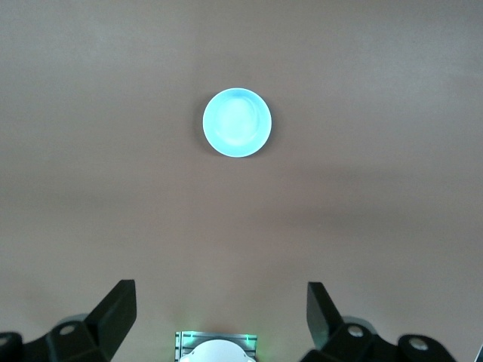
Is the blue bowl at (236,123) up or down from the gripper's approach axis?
up

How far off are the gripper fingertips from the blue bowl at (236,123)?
42.5 centimetres

